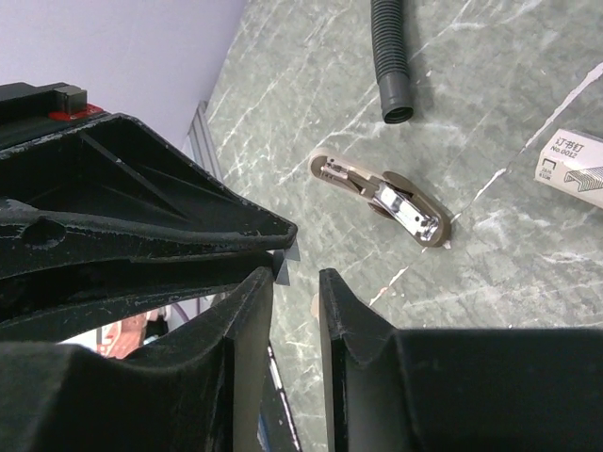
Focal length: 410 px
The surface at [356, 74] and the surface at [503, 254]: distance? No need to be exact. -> 218 millimeters.
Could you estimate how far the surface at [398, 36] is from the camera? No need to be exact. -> 314 millimeters.
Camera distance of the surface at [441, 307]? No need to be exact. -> 277 millimeters.
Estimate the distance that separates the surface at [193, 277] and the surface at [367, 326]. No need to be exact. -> 78 millimeters.
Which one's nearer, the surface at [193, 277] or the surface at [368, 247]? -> The surface at [193, 277].
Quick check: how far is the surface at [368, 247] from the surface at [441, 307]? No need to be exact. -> 86 millimeters.
